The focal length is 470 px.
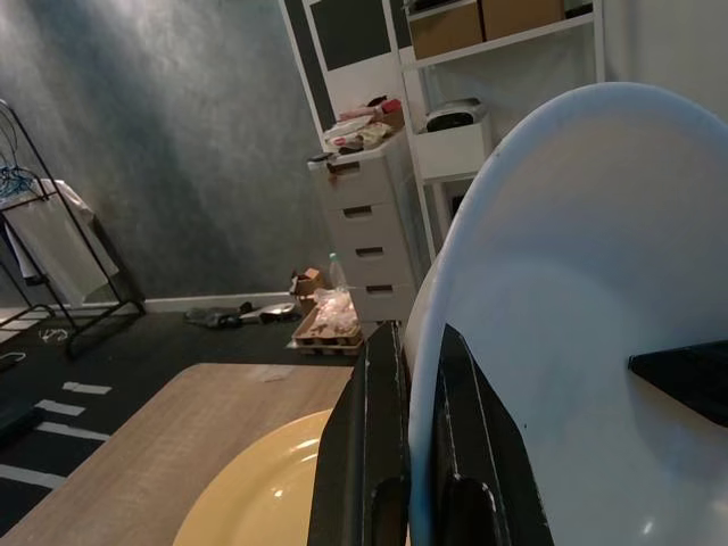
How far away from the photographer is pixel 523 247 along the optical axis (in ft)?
0.396

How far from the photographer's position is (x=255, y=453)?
372mm

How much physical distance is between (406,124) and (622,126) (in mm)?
1370

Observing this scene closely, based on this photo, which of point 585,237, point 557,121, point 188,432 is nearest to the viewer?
point 557,121

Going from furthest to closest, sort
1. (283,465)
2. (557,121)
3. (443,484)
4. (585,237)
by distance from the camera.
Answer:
(283,465) → (585,237) → (557,121) → (443,484)

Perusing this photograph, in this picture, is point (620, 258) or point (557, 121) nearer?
point (557, 121)

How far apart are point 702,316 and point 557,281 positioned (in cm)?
5.1

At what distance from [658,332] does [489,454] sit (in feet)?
0.348

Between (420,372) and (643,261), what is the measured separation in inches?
3.91

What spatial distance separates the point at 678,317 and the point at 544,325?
50 millimetres

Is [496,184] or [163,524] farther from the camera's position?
[163,524]

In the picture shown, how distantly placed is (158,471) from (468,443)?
436 millimetres

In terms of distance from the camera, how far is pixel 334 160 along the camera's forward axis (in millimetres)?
1380

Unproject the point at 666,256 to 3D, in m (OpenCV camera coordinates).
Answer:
(0.088, -0.004, 0.137)

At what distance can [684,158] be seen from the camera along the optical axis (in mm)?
115

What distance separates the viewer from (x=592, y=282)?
0.136 meters

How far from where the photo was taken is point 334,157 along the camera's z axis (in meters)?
1.386

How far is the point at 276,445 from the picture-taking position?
37.4cm

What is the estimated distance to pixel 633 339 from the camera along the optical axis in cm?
14.2

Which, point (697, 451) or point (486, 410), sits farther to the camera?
point (697, 451)

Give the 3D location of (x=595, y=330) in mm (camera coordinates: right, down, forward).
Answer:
(67, 18, 137)

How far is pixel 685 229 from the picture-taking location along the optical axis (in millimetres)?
131

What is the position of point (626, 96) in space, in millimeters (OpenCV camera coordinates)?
(53, -36, 94)
